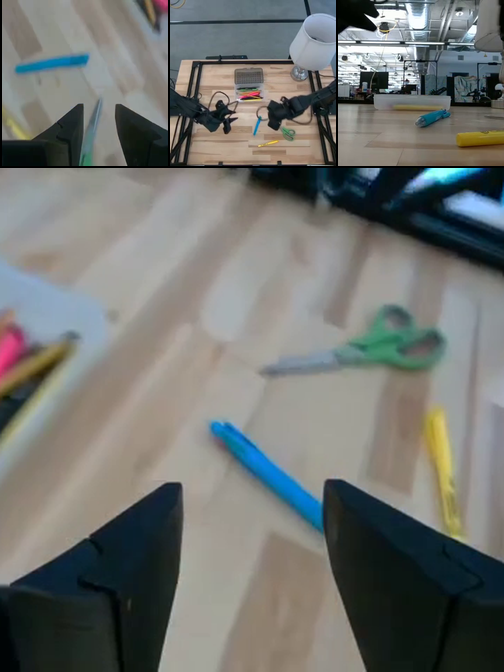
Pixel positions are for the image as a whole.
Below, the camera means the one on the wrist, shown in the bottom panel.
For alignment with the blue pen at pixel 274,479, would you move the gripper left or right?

Right.

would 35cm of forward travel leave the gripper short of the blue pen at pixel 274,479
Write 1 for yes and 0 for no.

0

